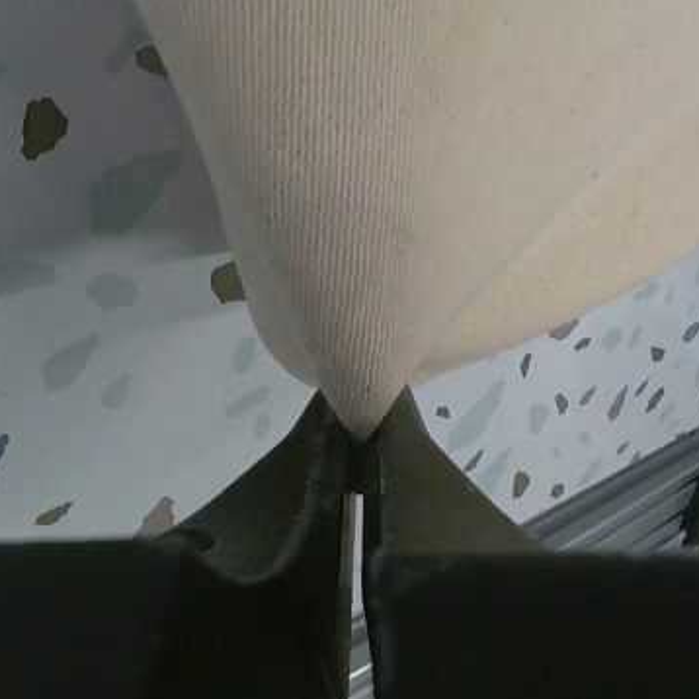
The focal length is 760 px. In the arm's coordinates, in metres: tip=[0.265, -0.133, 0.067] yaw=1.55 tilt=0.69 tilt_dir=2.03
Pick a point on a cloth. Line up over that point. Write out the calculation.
Cloth: at (500, 34)
Going straight down, the gripper lands at: (230, 246)
Error right in the picture ≈ 0.015 m
Error up in the picture ≈ 0.067 m
Picture right, in the arm's axes = (cos(yaw), sin(yaw)) = (cos(1.55), sin(1.55)) = (0.021, 1.000)
Picture up, in the arm's axes = (-sin(yaw), cos(yaw)) = (-1.000, 0.021)
Move = error right · picture right + error up · picture up = 0.015 · (0.021, 1.000) + 0.067 · (-1.000, 0.021) = (-0.067, 0.016) m
Goal = tip + move = (0.265, -0.133) + (-0.067, 0.016) = (0.198, -0.117) m
Length of the move = √((-0.067)² + 0.016²) = 0.069 m
Already lined up (within 0.02 m)? 0.069 ≥ 0.02, so no
